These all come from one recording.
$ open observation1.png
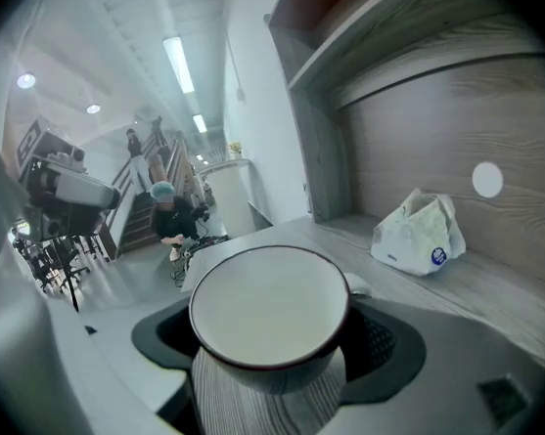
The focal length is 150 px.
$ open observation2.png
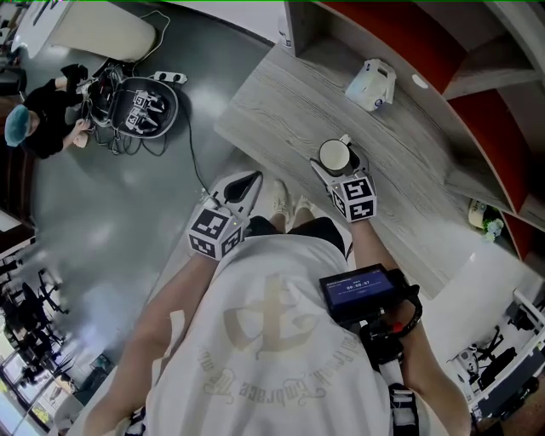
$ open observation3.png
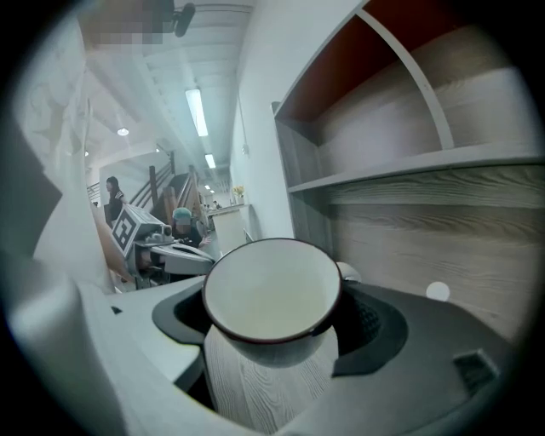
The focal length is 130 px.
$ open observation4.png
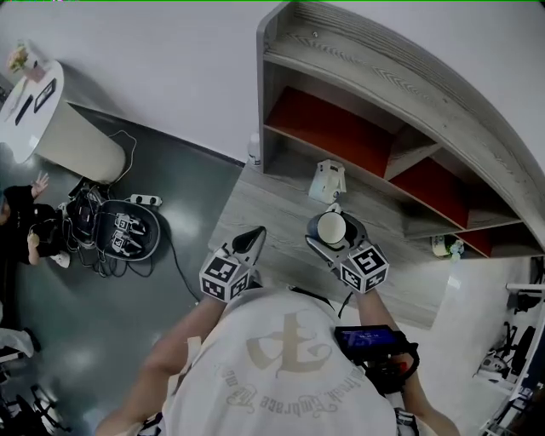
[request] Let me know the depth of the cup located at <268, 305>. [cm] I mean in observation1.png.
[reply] around 8.0 centimeters
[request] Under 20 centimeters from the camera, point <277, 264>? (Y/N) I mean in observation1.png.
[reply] Y
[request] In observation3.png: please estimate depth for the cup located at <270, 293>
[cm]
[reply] around 7.7 centimeters
